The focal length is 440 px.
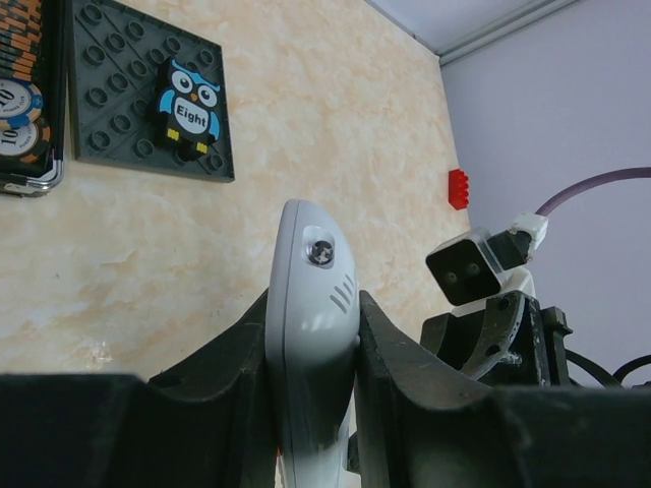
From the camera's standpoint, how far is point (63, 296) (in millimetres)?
269

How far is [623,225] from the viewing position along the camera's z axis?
706mm

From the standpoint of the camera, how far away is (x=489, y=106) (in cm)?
84.7

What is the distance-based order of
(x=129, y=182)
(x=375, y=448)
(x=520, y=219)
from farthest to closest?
(x=129, y=182), (x=520, y=219), (x=375, y=448)

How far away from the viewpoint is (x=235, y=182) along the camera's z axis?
1.296 feet

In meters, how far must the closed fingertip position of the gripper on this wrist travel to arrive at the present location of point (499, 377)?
0.12

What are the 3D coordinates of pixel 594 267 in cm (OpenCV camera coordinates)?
(44.3, 3.9, 72.9)

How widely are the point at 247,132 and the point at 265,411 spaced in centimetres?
36.0

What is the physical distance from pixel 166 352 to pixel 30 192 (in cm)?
13.9

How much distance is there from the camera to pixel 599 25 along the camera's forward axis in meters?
0.73

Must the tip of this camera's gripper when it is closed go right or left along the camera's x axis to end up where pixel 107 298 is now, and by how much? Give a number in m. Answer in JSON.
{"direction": "left", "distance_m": 0.143}

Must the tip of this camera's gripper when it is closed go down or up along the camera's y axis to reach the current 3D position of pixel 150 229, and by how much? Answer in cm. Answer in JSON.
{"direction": "up", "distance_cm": 3.0}

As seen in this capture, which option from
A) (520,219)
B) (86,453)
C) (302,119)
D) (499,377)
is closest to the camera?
(86,453)

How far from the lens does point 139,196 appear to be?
1.057ft

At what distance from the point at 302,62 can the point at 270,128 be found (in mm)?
119

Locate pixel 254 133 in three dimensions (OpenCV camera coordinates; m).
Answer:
(-0.069, -0.108, 0.427)

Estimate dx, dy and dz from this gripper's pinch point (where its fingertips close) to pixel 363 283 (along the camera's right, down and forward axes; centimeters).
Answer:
(4.7, 2.6, 36.6)

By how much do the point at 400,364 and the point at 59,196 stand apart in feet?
0.90

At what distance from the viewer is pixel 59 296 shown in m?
0.27

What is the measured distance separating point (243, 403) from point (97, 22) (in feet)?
1.13

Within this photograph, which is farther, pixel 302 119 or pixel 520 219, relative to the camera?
pixel 302 119

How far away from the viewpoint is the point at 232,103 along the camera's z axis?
411mm

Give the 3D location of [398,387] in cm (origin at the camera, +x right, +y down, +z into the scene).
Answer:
(1.2, 2.3, 7.1)

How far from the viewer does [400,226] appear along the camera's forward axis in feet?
1.99

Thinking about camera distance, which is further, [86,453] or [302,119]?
[302,119]

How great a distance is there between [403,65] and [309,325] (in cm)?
71.6

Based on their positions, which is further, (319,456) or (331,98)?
(331,98)
